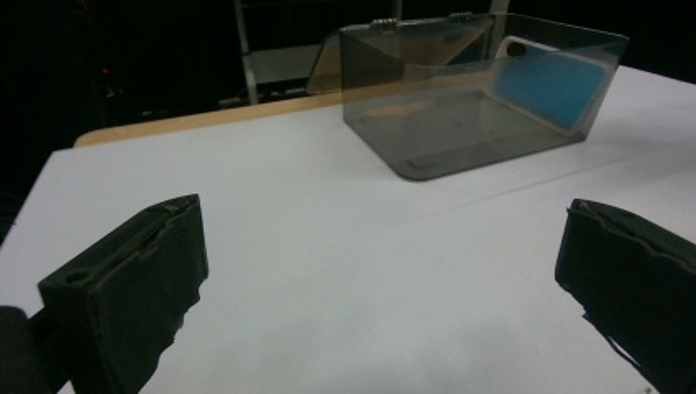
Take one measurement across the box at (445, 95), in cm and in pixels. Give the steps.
Real size ≈ 25.9 cm
Opposite edges: (343, 104), (610, 83)
Size in the image = sqrt((610 - 343)^2 + (104 - 83)^2) = 268 px
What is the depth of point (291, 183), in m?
0.314
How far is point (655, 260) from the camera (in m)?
0.065
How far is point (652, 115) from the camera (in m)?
0.421
